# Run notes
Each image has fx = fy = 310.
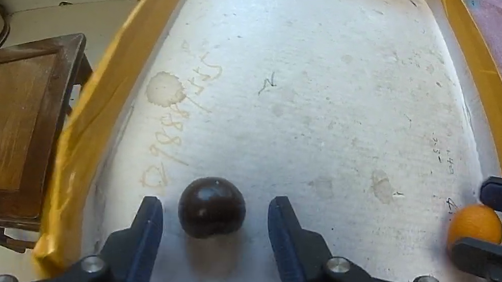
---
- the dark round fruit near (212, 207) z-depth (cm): 11.4
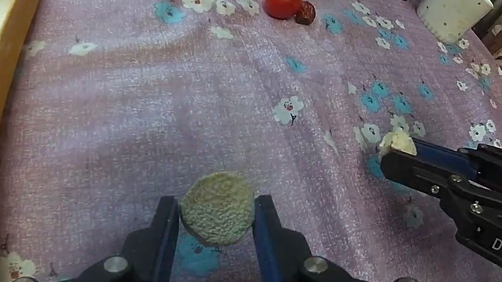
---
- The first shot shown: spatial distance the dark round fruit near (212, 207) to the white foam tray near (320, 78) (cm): 11.2
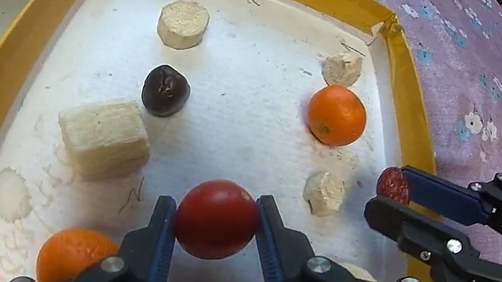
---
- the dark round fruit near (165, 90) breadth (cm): 2.3
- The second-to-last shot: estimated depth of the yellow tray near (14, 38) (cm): 15.7
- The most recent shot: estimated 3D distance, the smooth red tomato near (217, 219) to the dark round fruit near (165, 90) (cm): 6.6
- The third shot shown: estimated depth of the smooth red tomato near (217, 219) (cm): 10.4
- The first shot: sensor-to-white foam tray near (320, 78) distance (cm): 18.2
